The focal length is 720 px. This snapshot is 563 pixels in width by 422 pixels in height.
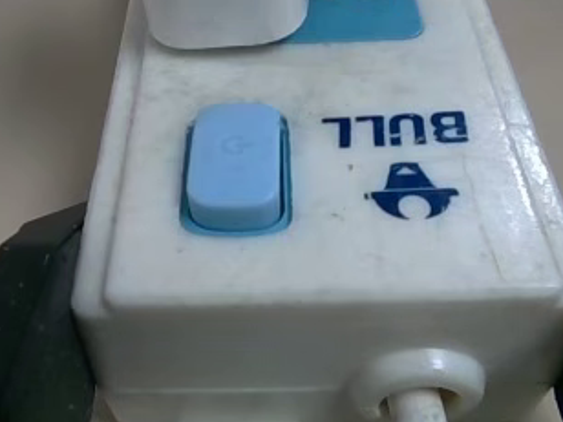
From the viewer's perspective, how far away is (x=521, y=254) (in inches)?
3.19

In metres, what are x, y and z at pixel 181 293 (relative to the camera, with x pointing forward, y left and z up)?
(0.078, 0.011, -0.009)

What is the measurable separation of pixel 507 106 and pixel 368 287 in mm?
36

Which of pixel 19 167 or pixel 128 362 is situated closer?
pixel 128 362

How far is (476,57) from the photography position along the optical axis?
103 mm

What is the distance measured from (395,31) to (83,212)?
52 millimetres

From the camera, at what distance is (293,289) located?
0.257 ft

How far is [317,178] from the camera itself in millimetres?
86

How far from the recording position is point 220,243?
0.270ft

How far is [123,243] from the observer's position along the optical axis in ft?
0.27

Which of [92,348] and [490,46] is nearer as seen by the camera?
[92,348]

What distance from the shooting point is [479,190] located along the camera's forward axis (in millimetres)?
87

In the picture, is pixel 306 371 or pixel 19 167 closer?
pixel 306 371

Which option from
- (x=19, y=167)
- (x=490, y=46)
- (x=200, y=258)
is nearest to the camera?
(x=200, y=258)

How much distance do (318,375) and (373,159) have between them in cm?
2.6

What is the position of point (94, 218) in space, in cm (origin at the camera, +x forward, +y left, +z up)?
(8.6, 2.2, -0.1)

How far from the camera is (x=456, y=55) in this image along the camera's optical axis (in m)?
0.10

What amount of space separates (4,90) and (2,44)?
15mm

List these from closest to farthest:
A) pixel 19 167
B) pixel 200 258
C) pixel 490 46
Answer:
pixel 200 258, pixel 490 46, pixel 19 167

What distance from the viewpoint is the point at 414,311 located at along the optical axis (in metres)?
0.08

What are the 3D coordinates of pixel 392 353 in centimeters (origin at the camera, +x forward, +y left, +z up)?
(8.2, -1.2, -1.6)

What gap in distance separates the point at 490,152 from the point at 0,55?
0.11 metres

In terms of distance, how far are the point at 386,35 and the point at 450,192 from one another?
3.0cm
